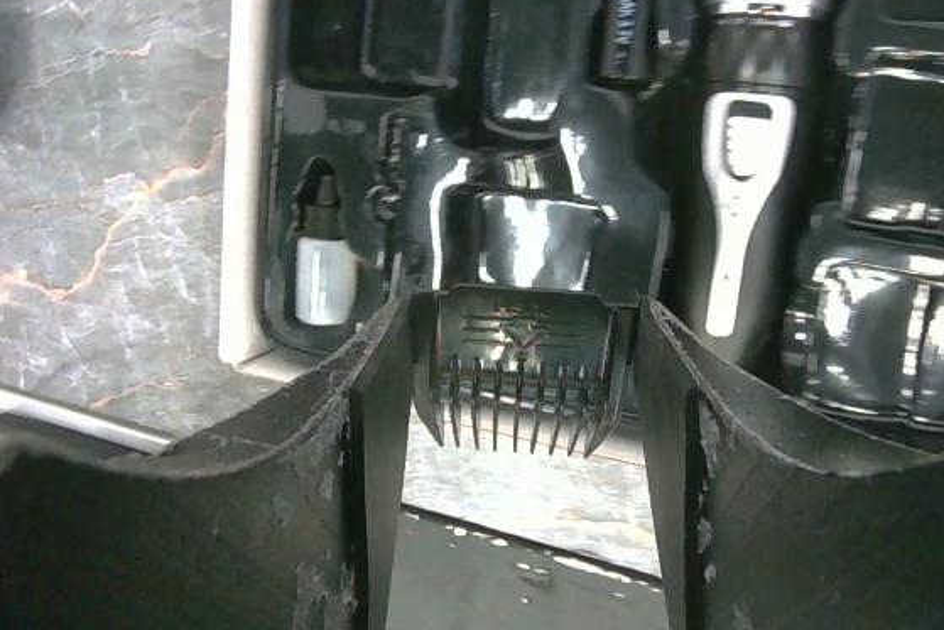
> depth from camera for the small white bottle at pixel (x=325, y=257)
In this image, the depth of the small white bottle at pixel (x=325, y=257) is roughly 23.3 centimetres.
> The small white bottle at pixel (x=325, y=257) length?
Taking its longest dimension, the small white bottle at pixel (x=325, y=257) measures about 5.4 centimetres.
